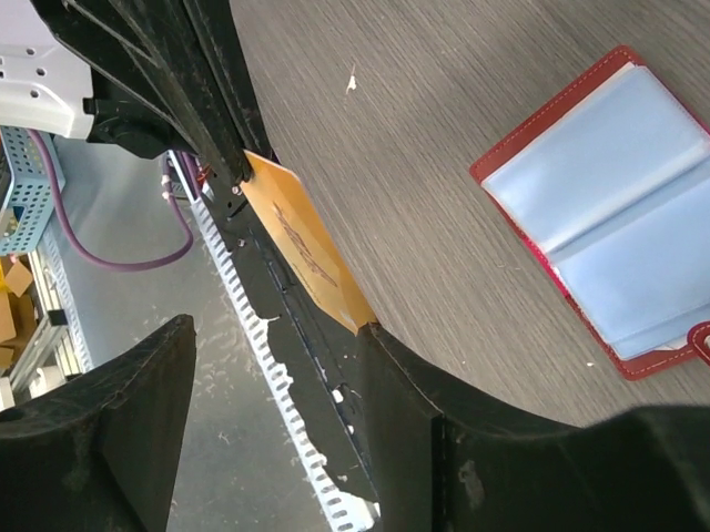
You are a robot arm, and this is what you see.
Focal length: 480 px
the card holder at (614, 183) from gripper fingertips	22.6 centimeters
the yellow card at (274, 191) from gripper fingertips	4.2 centimeters
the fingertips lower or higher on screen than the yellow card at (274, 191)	lower
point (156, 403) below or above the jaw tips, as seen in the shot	below
